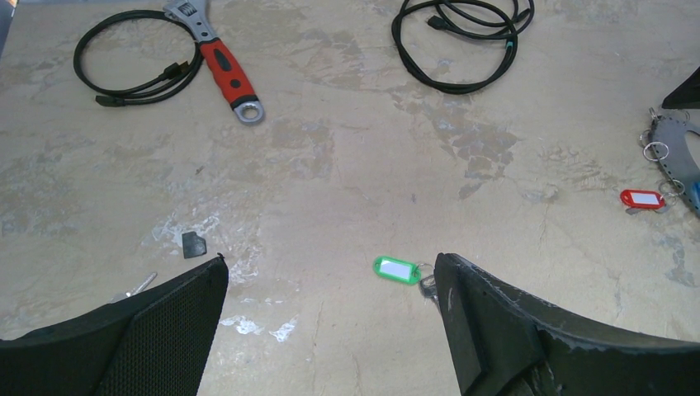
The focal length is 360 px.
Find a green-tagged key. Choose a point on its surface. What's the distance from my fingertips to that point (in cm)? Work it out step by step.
Where the fingertips would meet: pixel (336, 259), depth ~ 14.8 cm
Green-tagged key: pixel (392, 268), depth ~ 36.1 cm
Ahead = object depth - fingertip depth = 36.1 - 14.8 = 21.3 cm
Right of the fingertips ~ 4.6 cm
Down from the fingertips ~ 4.4 cm
Distance = sqrt(ahead**2 + right**2 + down**2) = sqrt(21.3**2 + 4.6**2 + 4.4**2) = 22.2 cm
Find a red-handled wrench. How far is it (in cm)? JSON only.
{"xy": [227, 80], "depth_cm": 42.3}
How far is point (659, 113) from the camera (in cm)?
46.7
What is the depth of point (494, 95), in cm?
46.0
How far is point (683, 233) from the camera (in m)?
0.401
